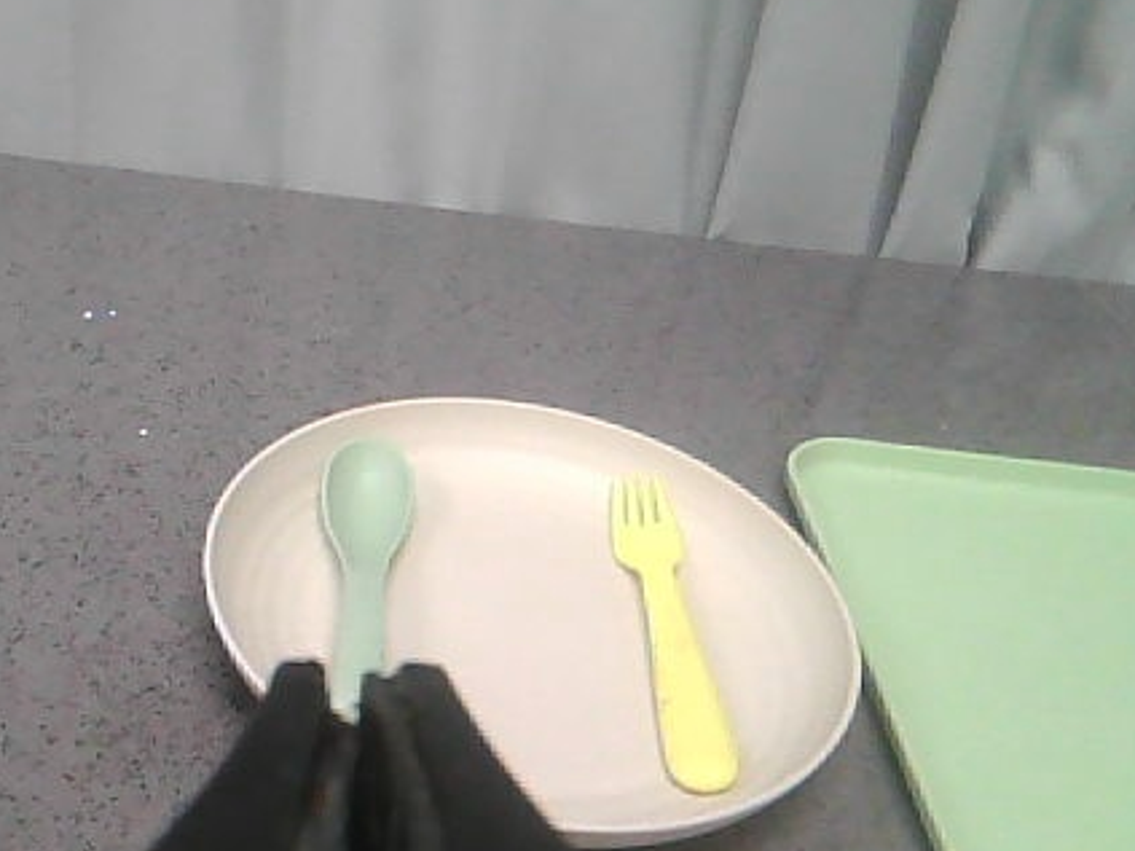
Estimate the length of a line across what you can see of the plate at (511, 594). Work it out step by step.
Actual span: about 22.3 cm
Opposite edges: (244, 464), (835, 745)
Span in the image = sqrt((835 - 244)^2 + (745 - 464)^2) = 654 px
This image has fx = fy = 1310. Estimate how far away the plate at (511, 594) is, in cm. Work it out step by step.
Depth = focal length * actual span / span in the image = 1310 * 22.3 / 654 = 44.7 cm
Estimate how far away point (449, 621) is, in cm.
47.0
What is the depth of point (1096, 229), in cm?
79.4
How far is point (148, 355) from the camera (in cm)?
60.2
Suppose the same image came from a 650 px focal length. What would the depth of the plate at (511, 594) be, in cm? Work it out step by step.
Depth = focal length * actual span / span in the image = 650 * 22.3 / 654 = 22.2 cm
